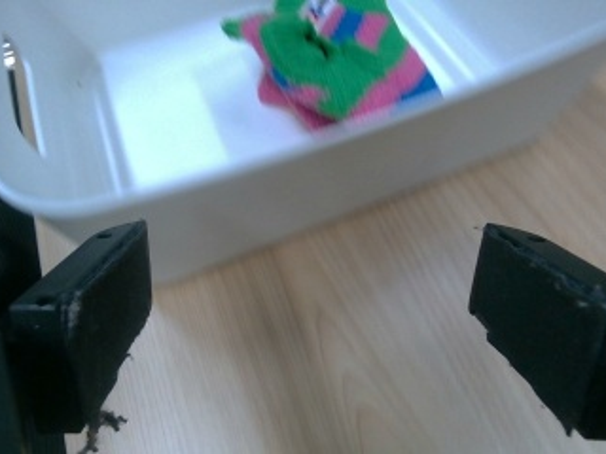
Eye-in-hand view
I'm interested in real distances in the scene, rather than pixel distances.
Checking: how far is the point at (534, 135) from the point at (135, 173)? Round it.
23 cm
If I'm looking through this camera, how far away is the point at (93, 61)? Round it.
27 cm
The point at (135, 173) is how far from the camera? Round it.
24 cm
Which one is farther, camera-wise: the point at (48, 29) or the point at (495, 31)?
the point at (495, 31)
